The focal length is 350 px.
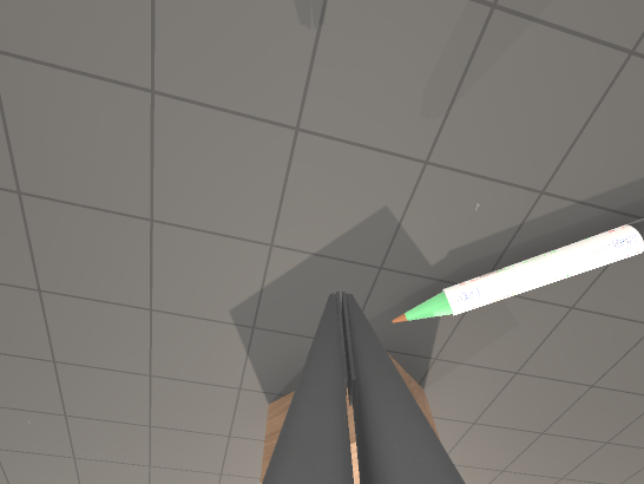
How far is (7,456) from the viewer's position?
0.266 metres

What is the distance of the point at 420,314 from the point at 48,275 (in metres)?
0.197

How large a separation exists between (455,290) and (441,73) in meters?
0.103

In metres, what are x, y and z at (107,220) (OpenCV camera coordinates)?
(-0.102, -0.010, 0.166)

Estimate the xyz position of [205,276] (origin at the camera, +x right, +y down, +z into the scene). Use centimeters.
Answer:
(-6.1, 1.9, 18.4)

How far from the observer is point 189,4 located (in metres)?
0.125

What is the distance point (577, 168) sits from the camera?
16.0 cm

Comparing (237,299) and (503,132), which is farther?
(237,299)

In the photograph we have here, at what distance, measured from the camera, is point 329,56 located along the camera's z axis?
0.441ft

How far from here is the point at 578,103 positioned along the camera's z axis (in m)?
0.146

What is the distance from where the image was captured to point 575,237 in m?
0.178

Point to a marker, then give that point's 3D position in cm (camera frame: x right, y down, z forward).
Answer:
(547, 268), at (10.9, 1.3, 17.2)

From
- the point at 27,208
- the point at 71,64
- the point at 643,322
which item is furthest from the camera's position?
the point at 643,322

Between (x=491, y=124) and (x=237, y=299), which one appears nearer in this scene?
(x=491, y=124)

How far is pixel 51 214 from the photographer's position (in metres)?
0.163

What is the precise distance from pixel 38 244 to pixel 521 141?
0.756 ft

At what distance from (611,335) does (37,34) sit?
12.60 inches

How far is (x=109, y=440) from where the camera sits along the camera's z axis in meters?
0.259
